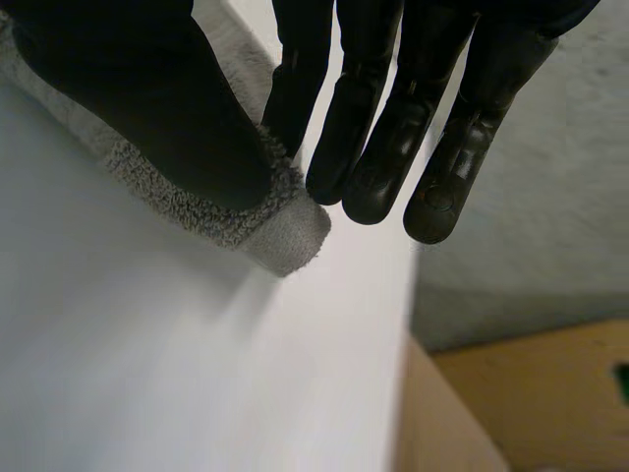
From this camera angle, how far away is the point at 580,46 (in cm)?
53.5

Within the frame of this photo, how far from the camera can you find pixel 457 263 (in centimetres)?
82.8

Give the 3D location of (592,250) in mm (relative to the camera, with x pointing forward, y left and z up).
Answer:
(709, -520, -32)

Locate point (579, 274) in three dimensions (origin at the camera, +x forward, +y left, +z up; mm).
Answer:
(749, -524, -82)

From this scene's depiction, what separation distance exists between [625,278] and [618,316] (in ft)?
0.35

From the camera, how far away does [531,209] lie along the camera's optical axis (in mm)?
701

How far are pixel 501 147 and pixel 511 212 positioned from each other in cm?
13.7

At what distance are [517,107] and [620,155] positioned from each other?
176 mm

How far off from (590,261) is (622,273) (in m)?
0.06

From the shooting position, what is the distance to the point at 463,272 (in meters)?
0.84

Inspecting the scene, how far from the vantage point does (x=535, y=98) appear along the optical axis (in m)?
0.59

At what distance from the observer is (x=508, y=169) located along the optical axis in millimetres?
672

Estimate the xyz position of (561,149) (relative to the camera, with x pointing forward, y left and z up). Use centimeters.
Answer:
(62.4, -40.7, 13.5)

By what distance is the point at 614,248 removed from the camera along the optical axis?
2.272ft

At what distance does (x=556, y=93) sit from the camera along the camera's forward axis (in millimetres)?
579

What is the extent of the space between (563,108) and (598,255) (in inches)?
11.79

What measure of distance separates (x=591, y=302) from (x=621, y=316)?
67 millimetres

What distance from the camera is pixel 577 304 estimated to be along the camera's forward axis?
0.79 meters
